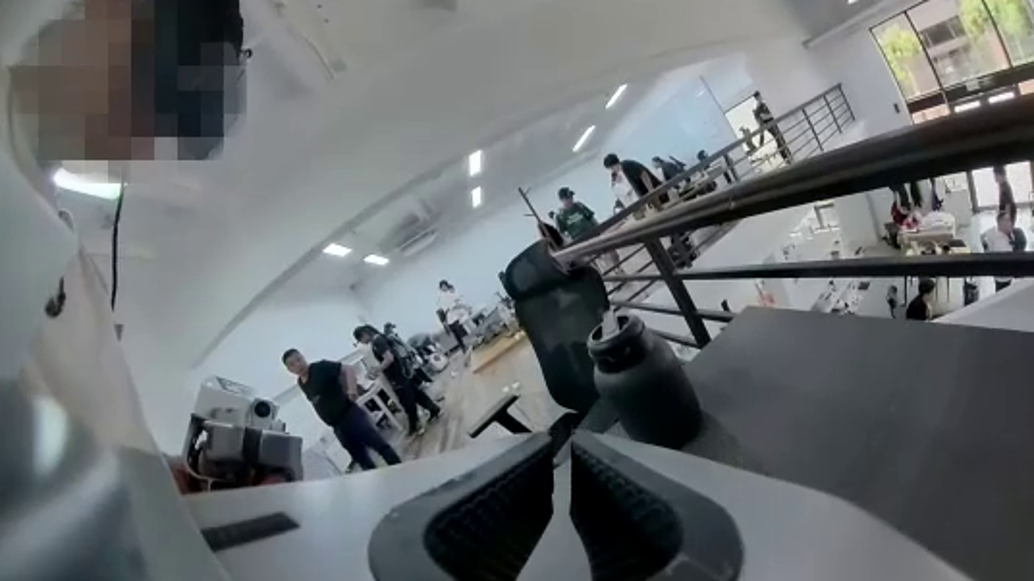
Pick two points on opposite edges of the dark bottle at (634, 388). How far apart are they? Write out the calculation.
True size ~ 12.8 cm
Edges: (610, 408), (676, 355)
Size in the image = sqrt((676 - 610)**2 + (408 - 355)**2) = 85 px
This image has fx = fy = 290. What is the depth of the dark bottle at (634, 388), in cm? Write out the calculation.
Depth = focal length * true size / size in the image = 290 * 12.8 / 85 = 43.7 cm
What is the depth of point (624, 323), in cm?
42.2
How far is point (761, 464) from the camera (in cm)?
30.8
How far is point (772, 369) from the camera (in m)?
0.425
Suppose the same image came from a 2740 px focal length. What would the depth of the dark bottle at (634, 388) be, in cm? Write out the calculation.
Depth = focal length * true size / size in the image = 2740 * 12.8 / 85 = 412.6 cm
